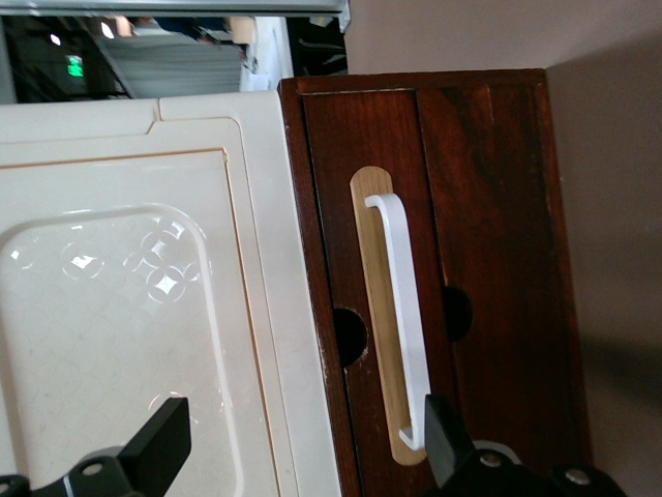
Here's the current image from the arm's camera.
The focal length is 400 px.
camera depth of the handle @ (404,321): 0.24m
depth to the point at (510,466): 0.10m
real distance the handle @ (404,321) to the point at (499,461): 0.14m
